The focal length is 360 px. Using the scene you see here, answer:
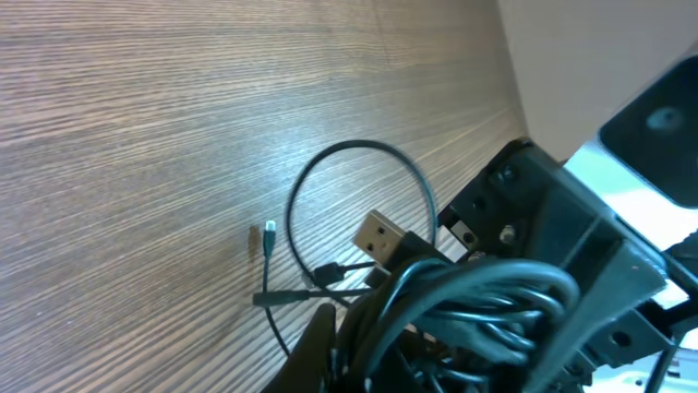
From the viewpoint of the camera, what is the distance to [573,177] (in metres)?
0.14

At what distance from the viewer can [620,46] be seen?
0.67 meters

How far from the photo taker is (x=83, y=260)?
0.21 m

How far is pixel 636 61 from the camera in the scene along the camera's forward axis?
2.177ft

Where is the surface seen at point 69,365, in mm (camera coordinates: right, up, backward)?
(-158, -94, -197)

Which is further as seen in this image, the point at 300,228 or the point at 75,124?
the point at 300,228

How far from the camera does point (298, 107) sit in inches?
13.15

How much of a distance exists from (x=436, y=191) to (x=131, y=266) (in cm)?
37.9

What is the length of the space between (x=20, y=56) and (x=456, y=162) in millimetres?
495

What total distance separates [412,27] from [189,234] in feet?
1.35

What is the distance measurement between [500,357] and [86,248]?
22.7cm

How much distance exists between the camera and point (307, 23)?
35.3cm

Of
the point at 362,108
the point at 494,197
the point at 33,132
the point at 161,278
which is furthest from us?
the point at 362,108

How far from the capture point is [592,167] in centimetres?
13.8

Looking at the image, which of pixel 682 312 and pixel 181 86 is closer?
pixel 682 312

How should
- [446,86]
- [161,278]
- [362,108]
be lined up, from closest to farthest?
[161,278] < [362,108] < [446,86]

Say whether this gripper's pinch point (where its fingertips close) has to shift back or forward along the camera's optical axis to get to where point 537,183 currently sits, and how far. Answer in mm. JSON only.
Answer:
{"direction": "forward", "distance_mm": 42}

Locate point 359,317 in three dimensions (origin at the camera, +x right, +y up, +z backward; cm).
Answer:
(0.2, -2.8, -8.4)

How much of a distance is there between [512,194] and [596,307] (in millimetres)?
51

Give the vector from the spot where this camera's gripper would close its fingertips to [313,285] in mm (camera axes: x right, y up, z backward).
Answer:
(-32, -47, -230)

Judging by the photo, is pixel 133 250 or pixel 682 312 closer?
pixel 682 312

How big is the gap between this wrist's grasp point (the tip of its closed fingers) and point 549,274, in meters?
0.06

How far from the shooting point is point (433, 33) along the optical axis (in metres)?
0.54

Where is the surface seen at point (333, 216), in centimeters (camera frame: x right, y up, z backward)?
(-1.6, -1.9, -35.2)

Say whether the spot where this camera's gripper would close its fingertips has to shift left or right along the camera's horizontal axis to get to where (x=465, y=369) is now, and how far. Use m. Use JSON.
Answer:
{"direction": "right", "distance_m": 0.035}

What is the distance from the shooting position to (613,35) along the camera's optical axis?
67.2 centimetres

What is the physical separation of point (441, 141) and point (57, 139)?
44.1 centimetres
